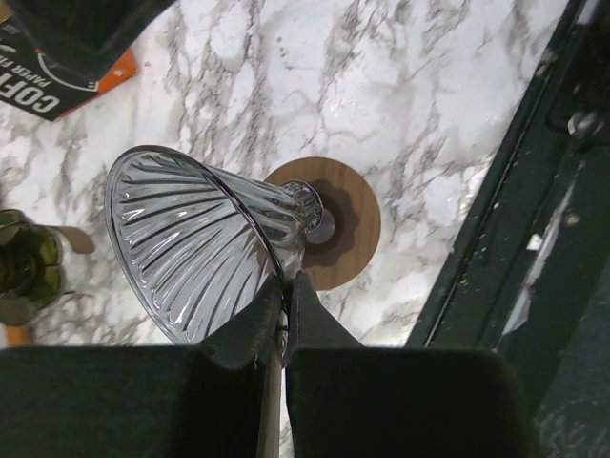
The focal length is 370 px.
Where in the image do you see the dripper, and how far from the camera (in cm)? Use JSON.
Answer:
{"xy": [191, 248], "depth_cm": 18.8}

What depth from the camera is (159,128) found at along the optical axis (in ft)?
1.482

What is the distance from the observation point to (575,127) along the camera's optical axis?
38.3cm

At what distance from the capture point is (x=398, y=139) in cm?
41.1

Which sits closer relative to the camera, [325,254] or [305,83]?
[325,254]

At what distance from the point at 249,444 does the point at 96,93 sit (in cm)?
50.9

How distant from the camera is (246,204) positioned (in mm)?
147

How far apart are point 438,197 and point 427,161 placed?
0.133ft

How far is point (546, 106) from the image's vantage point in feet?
1.278

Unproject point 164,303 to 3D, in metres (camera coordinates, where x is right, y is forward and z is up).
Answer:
(-0.072, 0.186, -0.035)

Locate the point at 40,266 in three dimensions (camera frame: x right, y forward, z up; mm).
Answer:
(-229, 317, -28)

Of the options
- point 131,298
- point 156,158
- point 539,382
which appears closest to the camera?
point 156,158

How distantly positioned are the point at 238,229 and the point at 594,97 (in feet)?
1.332

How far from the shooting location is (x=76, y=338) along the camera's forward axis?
0.465m

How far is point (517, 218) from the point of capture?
1.290 ft

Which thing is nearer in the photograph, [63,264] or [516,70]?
[63,264]

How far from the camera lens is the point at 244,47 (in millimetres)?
438

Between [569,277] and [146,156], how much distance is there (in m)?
0.418
